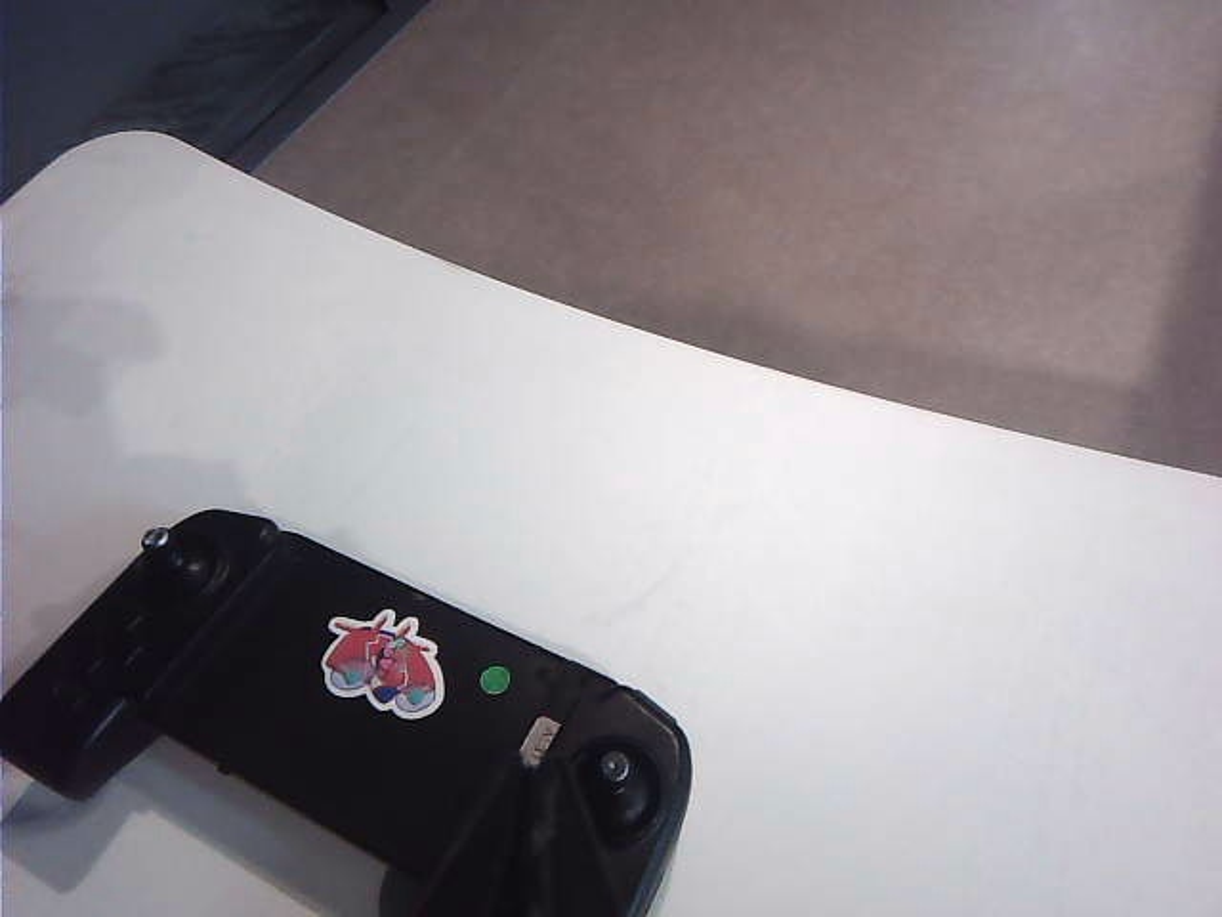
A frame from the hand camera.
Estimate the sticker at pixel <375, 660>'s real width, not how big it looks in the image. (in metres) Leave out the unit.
0.027
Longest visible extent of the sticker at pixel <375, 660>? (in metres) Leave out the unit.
0.040
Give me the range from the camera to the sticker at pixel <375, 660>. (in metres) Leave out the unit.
0.292
